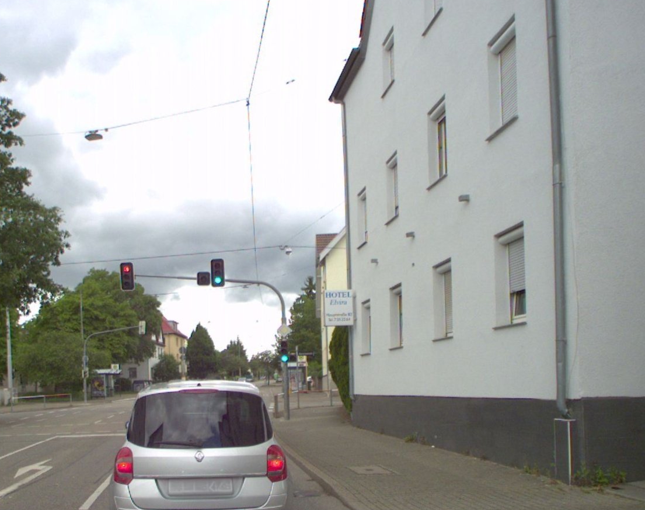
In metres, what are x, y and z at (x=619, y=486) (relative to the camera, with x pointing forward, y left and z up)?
(7.27, -3.47, -2.75)

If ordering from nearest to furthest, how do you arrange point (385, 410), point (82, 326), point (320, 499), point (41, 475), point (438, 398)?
point (320, 499) < point (41, 475) < point (438, 398) < point (385, 410) < point (82, 326)

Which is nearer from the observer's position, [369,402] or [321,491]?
[321,491]

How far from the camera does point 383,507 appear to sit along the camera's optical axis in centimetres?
632

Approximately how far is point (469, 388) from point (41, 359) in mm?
45083

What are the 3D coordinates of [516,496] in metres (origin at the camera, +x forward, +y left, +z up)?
(6.77, -2.21, -2.76)

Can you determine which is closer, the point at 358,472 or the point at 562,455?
the point at 562,455

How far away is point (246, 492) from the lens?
14.6 ft

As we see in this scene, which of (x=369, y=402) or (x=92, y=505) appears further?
(x=369, y=402)

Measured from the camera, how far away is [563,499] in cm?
659

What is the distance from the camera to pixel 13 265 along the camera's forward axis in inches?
933

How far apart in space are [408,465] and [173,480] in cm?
555

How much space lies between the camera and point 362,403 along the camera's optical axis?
52.1 ft

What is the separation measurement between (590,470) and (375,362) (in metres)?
7.78

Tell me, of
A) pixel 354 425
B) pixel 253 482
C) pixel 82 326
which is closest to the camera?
pixel 253 482

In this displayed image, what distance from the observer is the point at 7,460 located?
33.6 feet

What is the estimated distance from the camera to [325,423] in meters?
17.9

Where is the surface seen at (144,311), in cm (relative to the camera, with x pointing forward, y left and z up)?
(6647, 2171, -627)

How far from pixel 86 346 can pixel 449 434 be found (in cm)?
4524

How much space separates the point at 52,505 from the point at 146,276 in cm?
1559

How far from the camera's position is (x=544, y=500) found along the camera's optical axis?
21.5 ft

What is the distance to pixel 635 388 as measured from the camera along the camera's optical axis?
7819mm

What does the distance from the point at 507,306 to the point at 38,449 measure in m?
10.5
